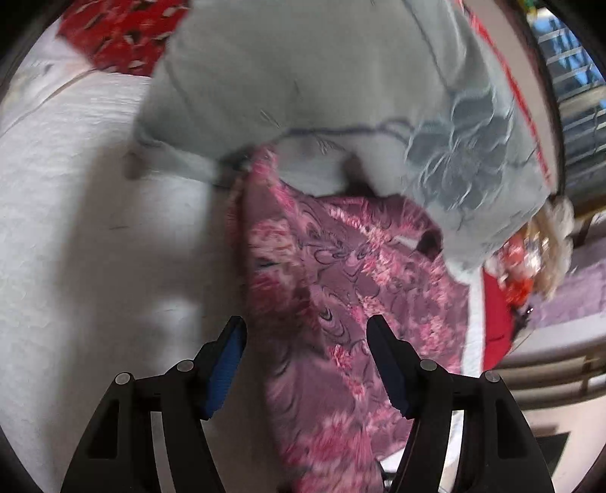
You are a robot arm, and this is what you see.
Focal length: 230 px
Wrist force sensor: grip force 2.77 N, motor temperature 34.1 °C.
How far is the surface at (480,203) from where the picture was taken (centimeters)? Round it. The surface at (480,203) sits about 26 cm away.
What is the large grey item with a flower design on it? It looks like a pillow.
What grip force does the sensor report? 2.77 N
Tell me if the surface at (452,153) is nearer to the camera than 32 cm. yes
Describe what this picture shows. A gripper with two black jaws is held over a crumpled pinkish-purple floral cloth lying on a white surface, beside a grey pillow, with some clutter in the background.
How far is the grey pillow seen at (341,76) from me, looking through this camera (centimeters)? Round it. Roughly 13 cm from the viewpoint.
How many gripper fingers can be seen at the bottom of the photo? There are two gripper fingers.
